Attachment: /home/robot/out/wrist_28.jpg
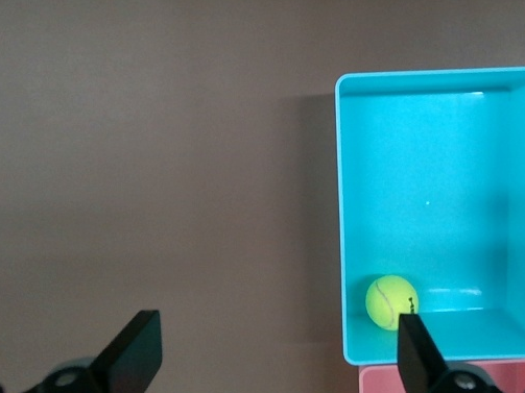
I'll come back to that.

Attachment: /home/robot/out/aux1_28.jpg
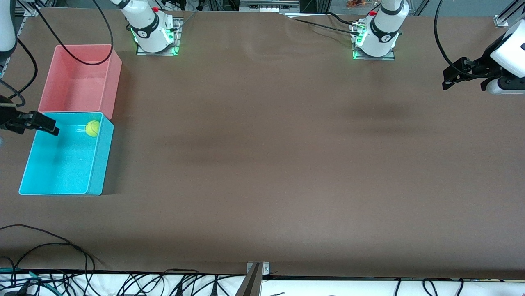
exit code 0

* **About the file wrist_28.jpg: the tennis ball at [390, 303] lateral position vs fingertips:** 11 centimeters right
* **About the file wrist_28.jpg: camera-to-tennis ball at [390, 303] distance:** 48 centimeters
